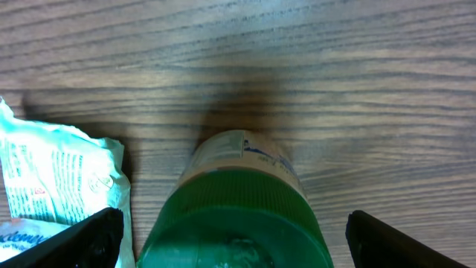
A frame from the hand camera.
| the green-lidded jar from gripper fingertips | 25 mm |
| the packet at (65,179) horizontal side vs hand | Left |
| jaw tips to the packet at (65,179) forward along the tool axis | 37 mm |
